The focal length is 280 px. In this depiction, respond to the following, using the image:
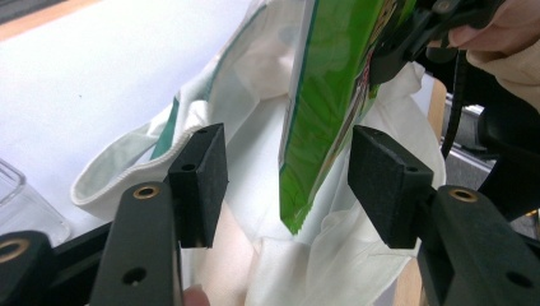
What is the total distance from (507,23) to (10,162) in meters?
0.422

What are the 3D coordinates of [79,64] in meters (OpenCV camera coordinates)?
(-0.228, -0.106, 0.327)

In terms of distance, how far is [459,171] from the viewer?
1.280 metres

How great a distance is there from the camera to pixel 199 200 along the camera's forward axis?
8.0 cm

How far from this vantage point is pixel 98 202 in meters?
0.142

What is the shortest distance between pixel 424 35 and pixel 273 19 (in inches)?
5.81

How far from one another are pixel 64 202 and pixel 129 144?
70 millimetres

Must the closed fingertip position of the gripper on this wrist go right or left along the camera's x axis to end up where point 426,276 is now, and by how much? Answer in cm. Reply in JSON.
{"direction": "right", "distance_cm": 3.4}

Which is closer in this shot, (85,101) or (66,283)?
(66,283)

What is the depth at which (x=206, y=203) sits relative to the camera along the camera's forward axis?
3.32 inches

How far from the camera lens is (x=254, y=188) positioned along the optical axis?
0.273 meters

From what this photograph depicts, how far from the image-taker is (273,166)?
293 mm

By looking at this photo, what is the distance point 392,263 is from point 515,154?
327mm

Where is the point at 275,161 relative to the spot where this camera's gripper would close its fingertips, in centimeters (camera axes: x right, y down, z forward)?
(0.1, 1.3, 19.0)

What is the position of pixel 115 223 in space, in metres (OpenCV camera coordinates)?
(-0.036, 0.016, 0.063)

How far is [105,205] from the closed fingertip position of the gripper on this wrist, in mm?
106

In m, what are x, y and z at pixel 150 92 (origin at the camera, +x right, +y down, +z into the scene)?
(-0.140, -0.071, 0.322)

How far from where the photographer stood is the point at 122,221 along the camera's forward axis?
6.4 cm

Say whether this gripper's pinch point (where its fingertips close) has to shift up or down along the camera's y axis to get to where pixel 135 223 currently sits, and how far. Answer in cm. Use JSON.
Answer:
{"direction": "down", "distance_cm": 2.1}

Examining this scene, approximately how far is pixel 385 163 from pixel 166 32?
0.401m

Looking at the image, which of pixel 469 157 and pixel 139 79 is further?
pixel 469 157

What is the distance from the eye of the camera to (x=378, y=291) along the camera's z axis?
127 mm

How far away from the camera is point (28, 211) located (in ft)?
0.730

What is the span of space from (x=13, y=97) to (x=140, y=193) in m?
0.316

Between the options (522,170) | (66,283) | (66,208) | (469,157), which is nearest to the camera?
(66,283)

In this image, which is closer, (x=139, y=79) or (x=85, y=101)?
(x=85, y=101)

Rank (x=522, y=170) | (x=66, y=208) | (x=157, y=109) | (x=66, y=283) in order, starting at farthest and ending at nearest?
1. (x=522, y=170)
2. (x=157, y=109)
3. (x=66, y=208)
4. (x=66, y=283)
